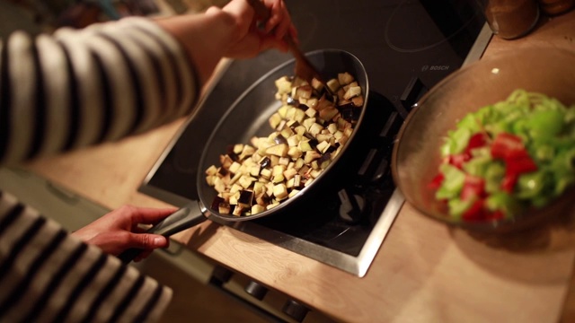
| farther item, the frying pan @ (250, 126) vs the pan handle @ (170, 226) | The frying pan |
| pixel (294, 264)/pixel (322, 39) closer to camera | Pixel (294, 264) |
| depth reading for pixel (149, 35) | 47 cm |
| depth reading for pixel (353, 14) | 85 cm |
